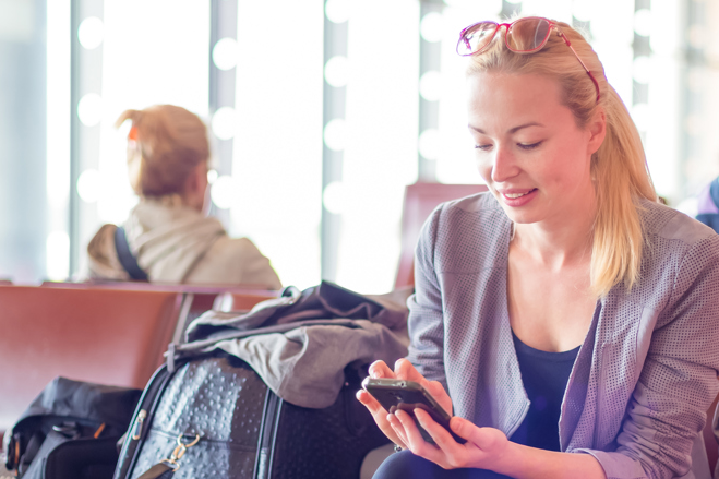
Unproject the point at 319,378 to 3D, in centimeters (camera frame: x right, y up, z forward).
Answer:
(-7, -22, 188)

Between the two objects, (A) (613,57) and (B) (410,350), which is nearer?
(B) (410,350)

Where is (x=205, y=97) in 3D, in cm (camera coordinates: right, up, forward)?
(-87, 80, 674)

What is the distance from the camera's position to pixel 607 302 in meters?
1.73

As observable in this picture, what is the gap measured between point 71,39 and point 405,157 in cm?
254

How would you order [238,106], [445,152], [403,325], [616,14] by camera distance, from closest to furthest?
[403,325], [238,106], [445,152], [616,14]

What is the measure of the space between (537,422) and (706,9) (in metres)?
10.3

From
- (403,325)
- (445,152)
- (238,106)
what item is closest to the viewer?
(403,325)

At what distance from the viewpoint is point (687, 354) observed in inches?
66.3

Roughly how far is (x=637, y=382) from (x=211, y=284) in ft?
5.90

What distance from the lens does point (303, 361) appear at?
187 centimetres

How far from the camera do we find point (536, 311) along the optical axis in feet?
6.06

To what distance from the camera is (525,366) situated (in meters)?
1.81

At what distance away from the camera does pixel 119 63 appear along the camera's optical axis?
6381 millimetres

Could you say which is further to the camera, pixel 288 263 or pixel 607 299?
pixel 288 263

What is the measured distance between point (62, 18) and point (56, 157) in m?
0.73

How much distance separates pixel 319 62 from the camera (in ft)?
24.2

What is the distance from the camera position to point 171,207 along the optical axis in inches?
134

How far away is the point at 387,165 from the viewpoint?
786 centimetres

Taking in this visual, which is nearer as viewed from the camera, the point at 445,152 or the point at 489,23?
the point at 489,23

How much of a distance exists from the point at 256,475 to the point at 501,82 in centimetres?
71

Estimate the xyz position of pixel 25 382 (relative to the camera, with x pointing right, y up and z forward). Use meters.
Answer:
(-0.71, -0.31, 2.53)

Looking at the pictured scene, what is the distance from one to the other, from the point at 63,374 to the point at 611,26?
818cm
